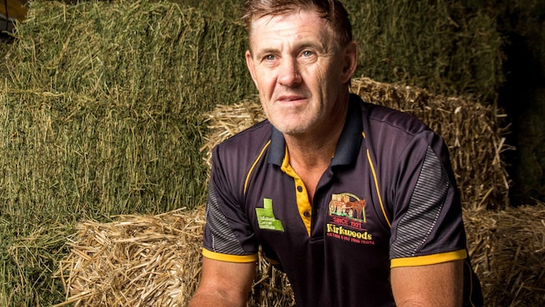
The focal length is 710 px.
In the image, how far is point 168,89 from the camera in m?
3.31

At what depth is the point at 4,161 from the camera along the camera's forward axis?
295cm

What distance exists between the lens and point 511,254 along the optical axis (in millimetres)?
2880

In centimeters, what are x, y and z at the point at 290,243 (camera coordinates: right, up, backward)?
(5, -26, -203)

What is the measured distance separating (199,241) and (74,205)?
789mm

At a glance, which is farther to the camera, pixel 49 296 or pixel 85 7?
pixel 85 7

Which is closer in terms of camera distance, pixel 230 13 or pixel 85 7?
pixel 85 7

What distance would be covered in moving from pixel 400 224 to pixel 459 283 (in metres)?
0.20

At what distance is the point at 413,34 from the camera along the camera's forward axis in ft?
13.7

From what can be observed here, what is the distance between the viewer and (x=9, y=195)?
2.94 meters

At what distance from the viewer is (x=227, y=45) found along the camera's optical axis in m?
3.49

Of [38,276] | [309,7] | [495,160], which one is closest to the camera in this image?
[309,7]

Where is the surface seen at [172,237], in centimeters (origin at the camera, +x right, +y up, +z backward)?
(-36, -30, -251)

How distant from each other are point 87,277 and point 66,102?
32.1 inches

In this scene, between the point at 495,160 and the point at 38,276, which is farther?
the point at 495,160

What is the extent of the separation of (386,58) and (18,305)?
7.95 ft

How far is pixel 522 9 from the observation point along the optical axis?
4980mm

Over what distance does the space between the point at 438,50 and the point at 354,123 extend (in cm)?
247

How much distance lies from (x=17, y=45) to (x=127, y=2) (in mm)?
588

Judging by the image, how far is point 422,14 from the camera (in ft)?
13.8

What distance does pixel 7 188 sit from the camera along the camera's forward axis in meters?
2.94

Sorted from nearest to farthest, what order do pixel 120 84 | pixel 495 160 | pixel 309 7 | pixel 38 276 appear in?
pixel 309 7
pixel 38 276
pixel 120 84
pixel 495 160

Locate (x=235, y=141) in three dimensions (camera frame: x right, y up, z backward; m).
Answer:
(-0.11, 0.04, -2.17)
